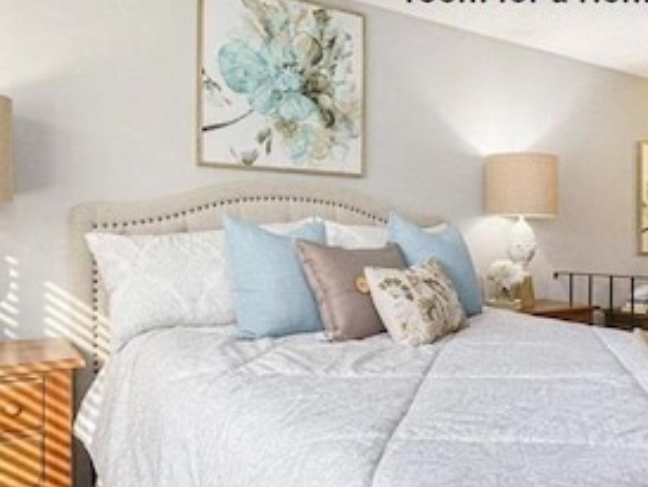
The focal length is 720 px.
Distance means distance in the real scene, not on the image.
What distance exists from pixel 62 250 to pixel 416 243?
1.35m

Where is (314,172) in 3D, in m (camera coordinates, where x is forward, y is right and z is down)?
(3.36, -0.03, -0.32)

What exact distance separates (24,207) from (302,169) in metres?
1.19

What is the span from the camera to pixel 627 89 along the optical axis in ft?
15.4

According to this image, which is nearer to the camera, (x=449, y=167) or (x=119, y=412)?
(x=119, y=412)

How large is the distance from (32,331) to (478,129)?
2.50 meters

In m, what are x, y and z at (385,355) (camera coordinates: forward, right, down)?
(2.00, 0.18, 0.32)

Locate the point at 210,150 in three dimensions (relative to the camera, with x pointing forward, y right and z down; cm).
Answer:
(311, -47, -38)

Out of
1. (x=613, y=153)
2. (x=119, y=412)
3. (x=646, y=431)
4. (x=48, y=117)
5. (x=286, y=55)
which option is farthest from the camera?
(x=613, y=153)

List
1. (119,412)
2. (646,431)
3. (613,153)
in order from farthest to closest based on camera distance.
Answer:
1. (613,153)
2. (119,412)
3. (646,431)

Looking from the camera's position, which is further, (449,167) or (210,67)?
(449,167)

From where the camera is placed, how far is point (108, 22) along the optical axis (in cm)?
293

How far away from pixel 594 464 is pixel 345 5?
2.87 meters

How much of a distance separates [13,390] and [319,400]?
47.4 inches

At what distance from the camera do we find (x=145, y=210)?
291 cm

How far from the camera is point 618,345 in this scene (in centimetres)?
198

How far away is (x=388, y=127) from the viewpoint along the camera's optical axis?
3.63 metres

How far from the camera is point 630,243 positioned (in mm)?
4706

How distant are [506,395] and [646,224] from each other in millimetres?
3816

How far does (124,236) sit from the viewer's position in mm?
2730

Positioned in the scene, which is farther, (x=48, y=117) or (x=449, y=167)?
(x=449, y=167)

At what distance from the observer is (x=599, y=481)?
97 cm

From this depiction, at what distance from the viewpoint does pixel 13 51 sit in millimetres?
2741
